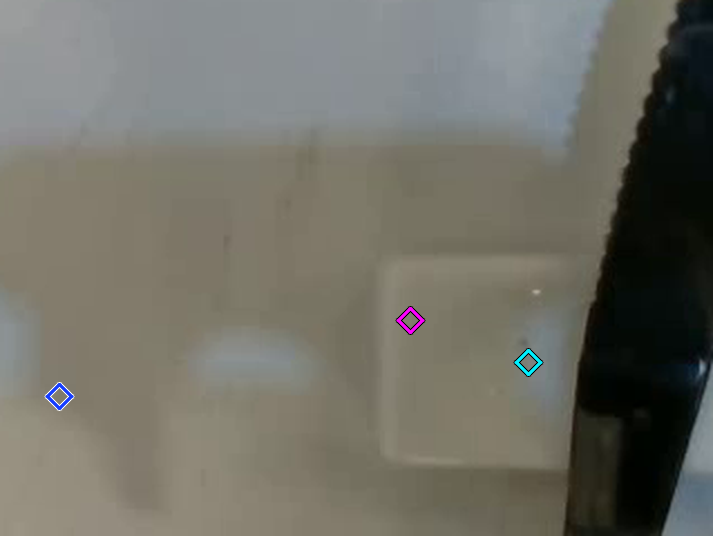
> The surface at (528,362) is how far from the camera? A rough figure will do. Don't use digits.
twenty-one centimetres
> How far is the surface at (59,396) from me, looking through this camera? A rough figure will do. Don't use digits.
twenty-two centimetres
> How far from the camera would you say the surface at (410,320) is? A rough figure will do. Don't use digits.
twenty-one centimetres
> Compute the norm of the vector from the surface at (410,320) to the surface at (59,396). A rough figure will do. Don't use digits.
six centimetres
